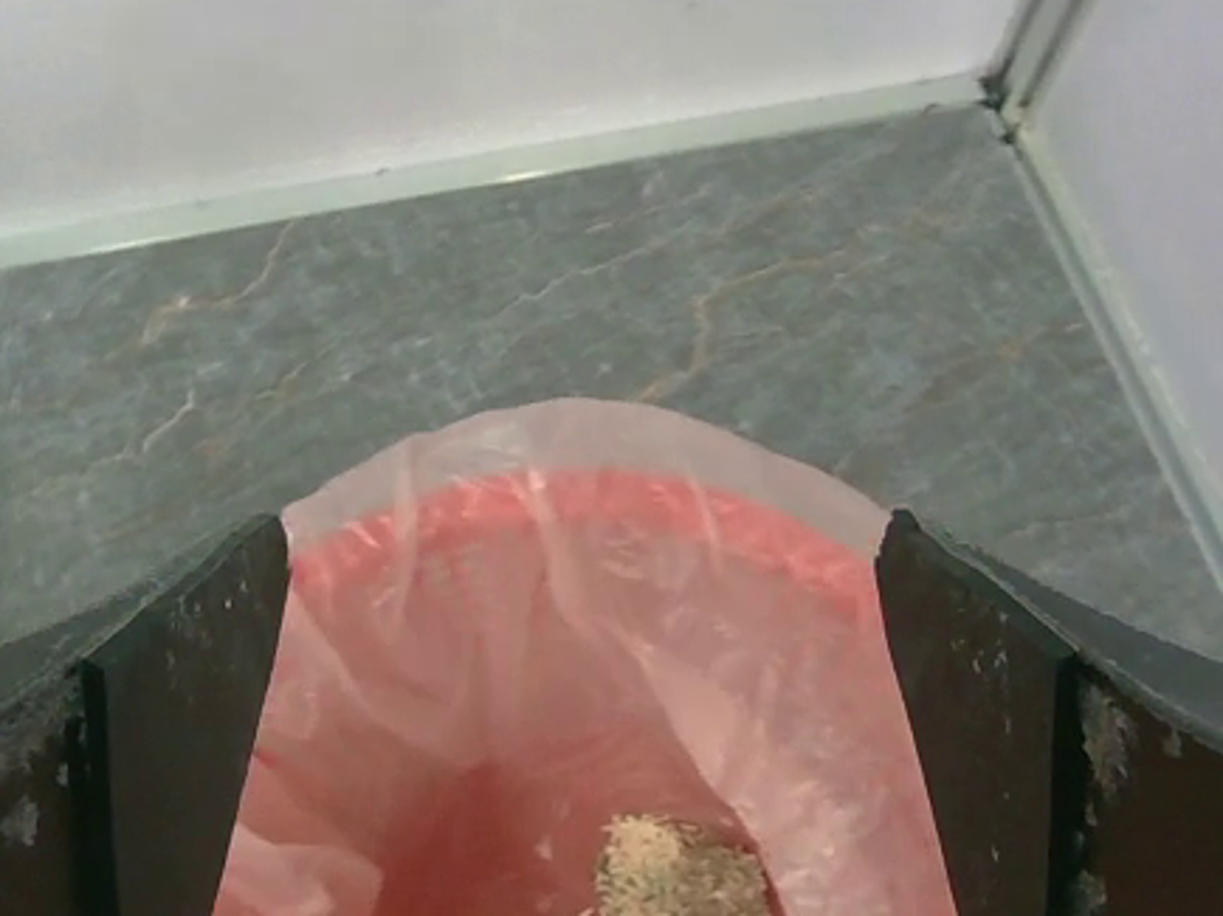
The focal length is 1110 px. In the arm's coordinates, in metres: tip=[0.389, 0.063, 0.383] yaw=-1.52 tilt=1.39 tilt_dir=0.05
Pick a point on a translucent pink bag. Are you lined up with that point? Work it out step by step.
Translucent pink bag: at (570, 618)
Going straight down, the gripper lands at: (596, 867)
Error right in the image ≈ -0.005 m
Error up in the image ≈ 0.050 m
Image right, in the arm's axes = (cos(yaw), sin(yaw)) = (cos(-1.52), sin(-1.52)) = (0.051, -0.999)
Image up, in the arm's axes = (-sin(yaw), cos(yaw)) = (0.999, 0.051)
Move = error right * image right + error up * image up = -0.005 * (0.051, -0.999) + 0.050 * (0.999, 0.051) = (0.050, 0.008) m
Goal = tip + move = (0.389, 0.063) + (0.050, 0.008) = (0.439, 0.071) m
Length of the move = sqrt(0.050^2 + 0.008^2) = 0.051 m
Lined up (within 0.02 m)? 0.051 >= 0.02, so no
